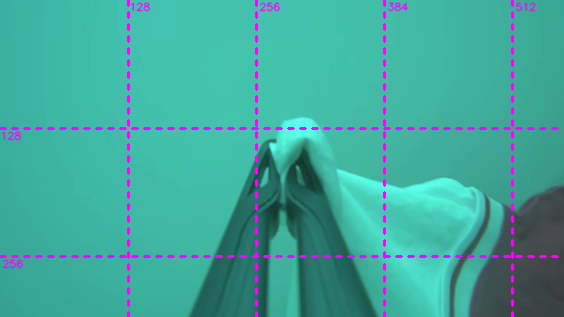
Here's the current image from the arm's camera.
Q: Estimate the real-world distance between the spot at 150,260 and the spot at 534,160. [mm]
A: 388 mm
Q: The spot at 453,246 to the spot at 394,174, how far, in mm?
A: 76 mm
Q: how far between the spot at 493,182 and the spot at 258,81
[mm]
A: 245 mm
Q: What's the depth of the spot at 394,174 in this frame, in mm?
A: 291 mm
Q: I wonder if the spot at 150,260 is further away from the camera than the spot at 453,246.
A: yep
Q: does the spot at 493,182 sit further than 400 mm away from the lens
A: nope
